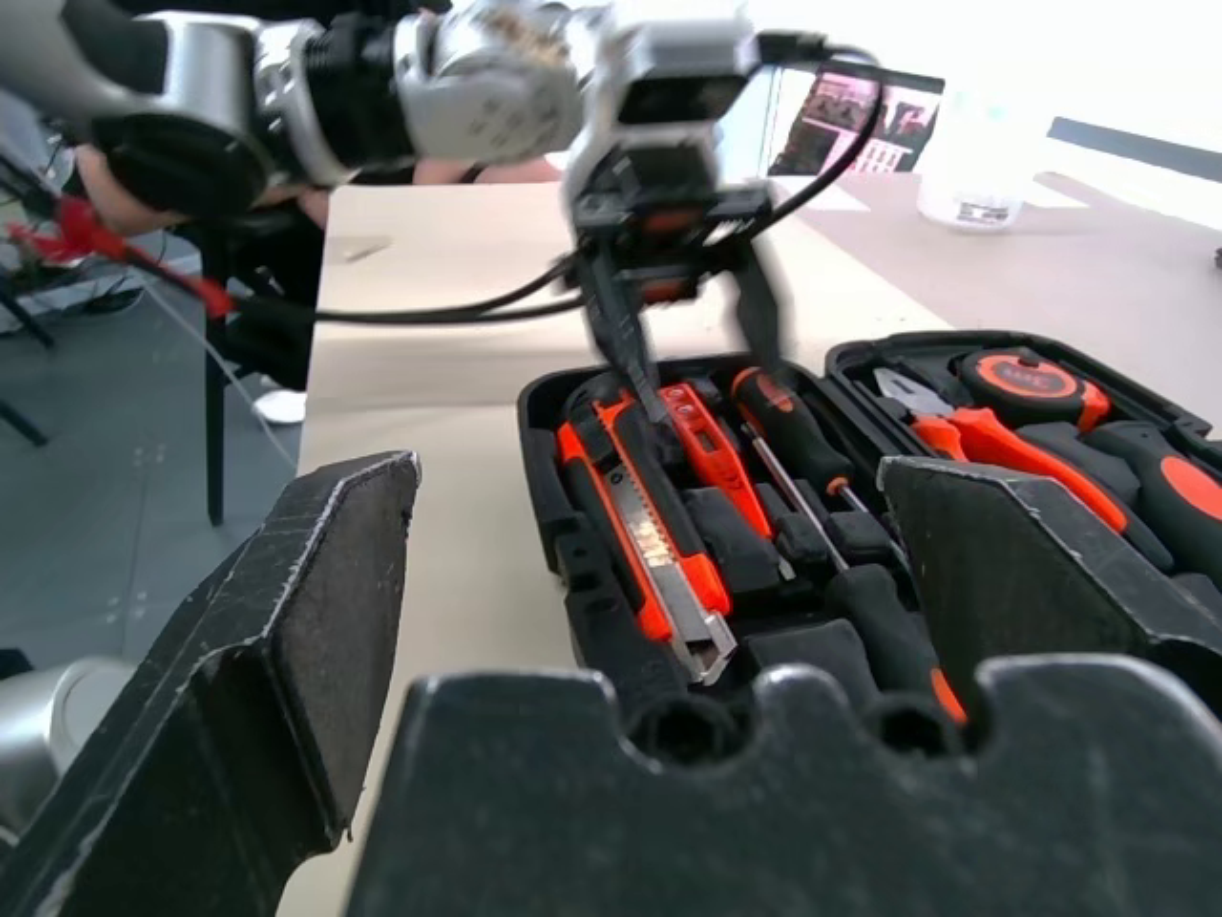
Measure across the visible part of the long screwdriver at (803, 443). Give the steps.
Actual span ≈ 2.0 cm
Edges: (784, 461), (820, 429)
Apparent span = √((820 - 784)² + (461 - 429)²) = 48 px
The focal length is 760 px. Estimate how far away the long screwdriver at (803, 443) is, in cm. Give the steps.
Distance = focal length · actual span / apparent span = 760 · 2.0 / 48 = 31.7 cm
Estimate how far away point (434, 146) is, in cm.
31.9
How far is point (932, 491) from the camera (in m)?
0.091
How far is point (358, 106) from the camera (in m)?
0.303
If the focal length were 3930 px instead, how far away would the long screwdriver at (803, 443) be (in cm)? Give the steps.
Distance = focal length · actual span / apparent span = 3930 · 2.0 / 48 = 163.8 cm
